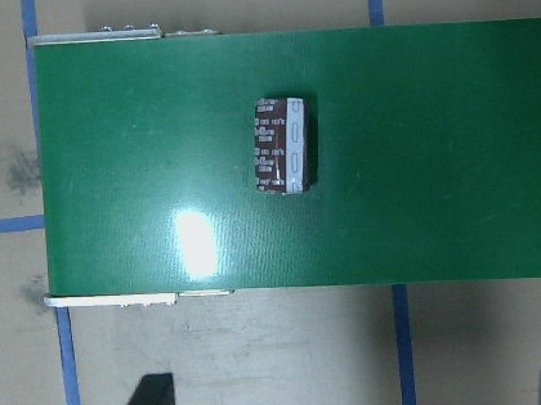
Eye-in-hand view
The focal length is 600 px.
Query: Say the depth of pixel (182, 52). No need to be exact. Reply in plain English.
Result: 35 centimetres.
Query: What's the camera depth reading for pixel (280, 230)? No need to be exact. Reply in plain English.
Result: The camera is 36 centimetres from pixel (280, 230).
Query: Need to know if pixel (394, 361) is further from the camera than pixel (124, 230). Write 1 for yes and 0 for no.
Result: 1
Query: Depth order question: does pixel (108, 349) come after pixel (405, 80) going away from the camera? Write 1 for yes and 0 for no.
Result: 1
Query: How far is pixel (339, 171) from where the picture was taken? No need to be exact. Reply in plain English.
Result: The camera is 35 centimetres from pixel (339, 171).
